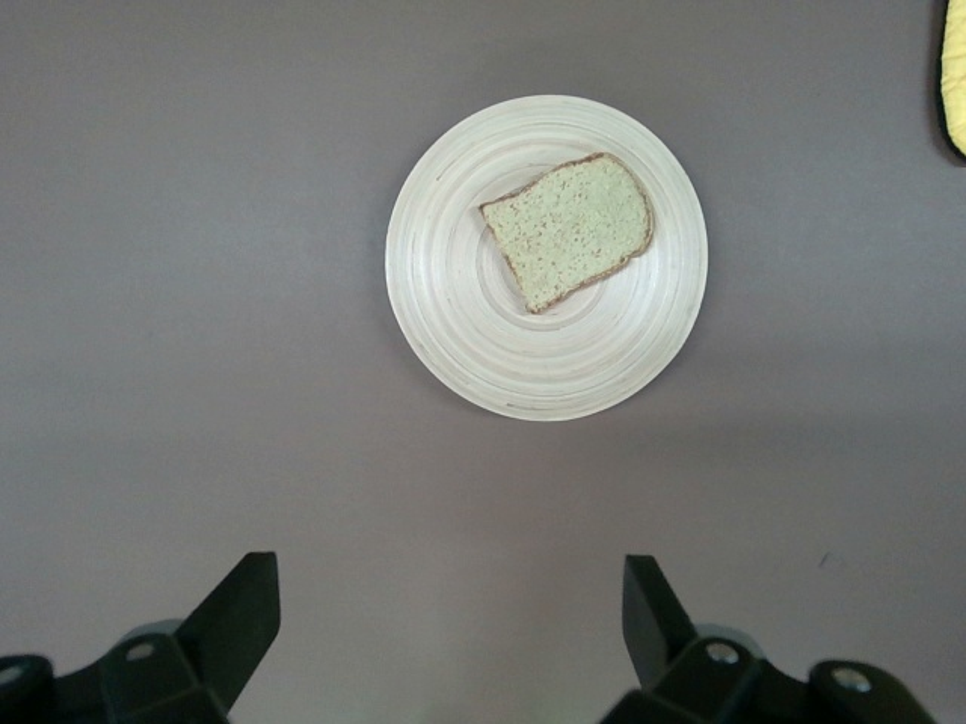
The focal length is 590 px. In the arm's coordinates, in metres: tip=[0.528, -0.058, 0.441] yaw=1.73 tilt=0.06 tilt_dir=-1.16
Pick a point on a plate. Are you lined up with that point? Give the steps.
Plate: pixel (565, 362)
Spot straight below the gripper: (502, 387)
Error right in the image ≈ 0.062 m
Error up in the image ≈ 0.022 m
Image right, in the arm's axes = (cos(yaw), sin(yaw)) = (cos(1.73), sin(1.73)) = (-0.159, 0.987)
Image up, in the arm's axes = (-sin(yaw), cos(yaw)) = (-0.987, -0.159)
Move = error right × image right + error up × image up = 0.062 × (-0.159, 0.987) + 0.022 × (-0.987, -0.159) = (-0.032, 0.058) m
New position = tip + move = (0.528, -0.058) + (-0.032, 0.058) = (0.496, 0.000) m
Length of the move = √((-0.032)² + 0.058²) = 0.066 m
Lined up (within 0.02 m)? 0.066 ≥ 0.02, so no
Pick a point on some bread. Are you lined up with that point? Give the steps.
Bread: pixel (578, 222)
Spot straight below the gripper: (502, 387)
Error right in the image ≈ 0.076 m
Error up in the image ≈ 0.157 m
Image right, in the arm's axes = (cos(yaw), sin(yaw)) = (cos(1.73), sin(1.73)) = (-0.159, 0.987)
Image up, in the arm's axes = (-sin(yaw), cos(yaw)) = (-0.987, -0.159)
Move = error right × image right + error up × image up = 0.076 × (-0.159, 0.987) + 0.157 × (-0.987, -0.159) = (-0.167, 0.050) m
New position = tip + move = (0.528, -0.058) + (-0.167, 0.050) = (0.361, -0.008) m
Length of the move = √((-0.167)² + 0.050²) = 0.174 m
Lined up (within 0.02 m)? 0.174 ≥ 0.02, so no
